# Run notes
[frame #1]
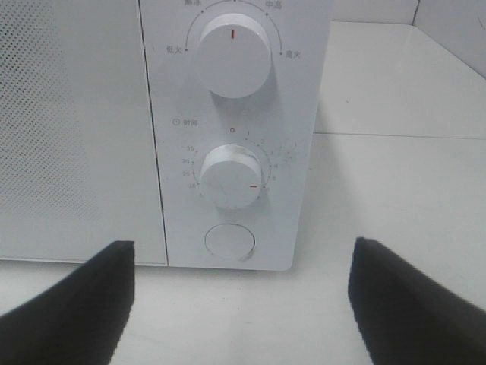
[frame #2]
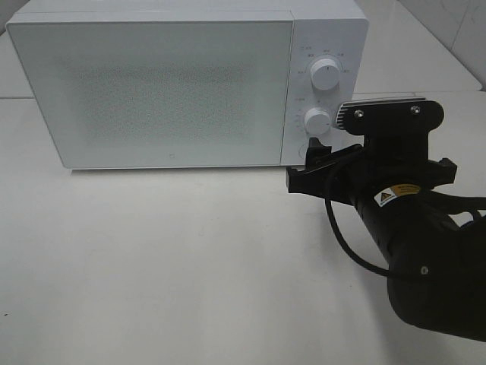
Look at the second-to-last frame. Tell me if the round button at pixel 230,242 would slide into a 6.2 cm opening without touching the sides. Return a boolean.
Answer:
true
